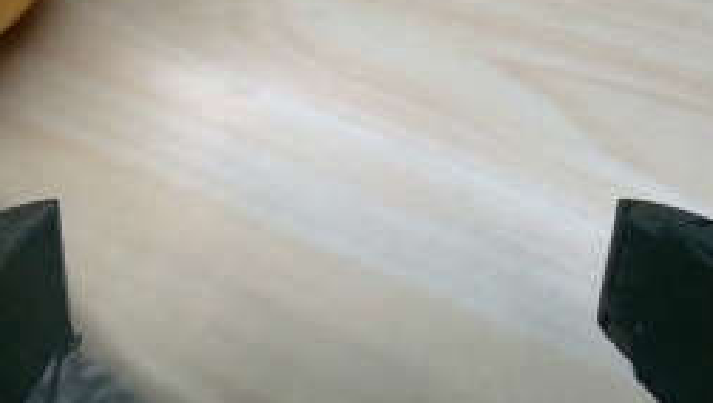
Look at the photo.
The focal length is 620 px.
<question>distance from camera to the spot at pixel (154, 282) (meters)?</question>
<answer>~0.145m</answer>
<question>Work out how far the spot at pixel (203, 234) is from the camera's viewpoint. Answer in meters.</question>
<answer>~0.151m</answer>
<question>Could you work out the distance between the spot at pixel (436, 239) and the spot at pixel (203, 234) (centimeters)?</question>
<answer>~5.7cm</answer>
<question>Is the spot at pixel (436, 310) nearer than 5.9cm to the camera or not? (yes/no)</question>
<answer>No</answer>
